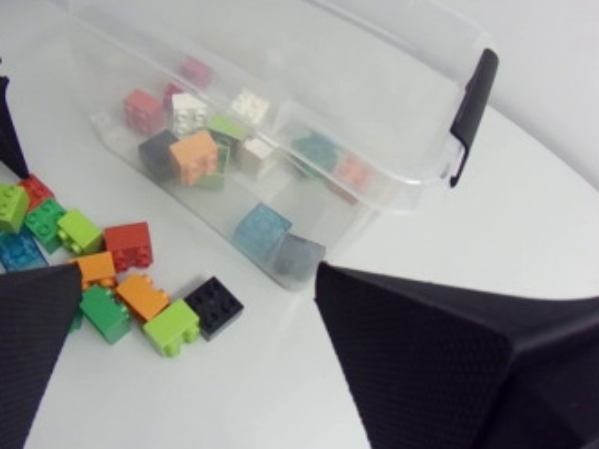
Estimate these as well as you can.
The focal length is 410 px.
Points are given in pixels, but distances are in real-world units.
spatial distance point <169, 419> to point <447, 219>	29.7 cm
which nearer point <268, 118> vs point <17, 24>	Point <268, 118>
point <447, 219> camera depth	38.5 cm
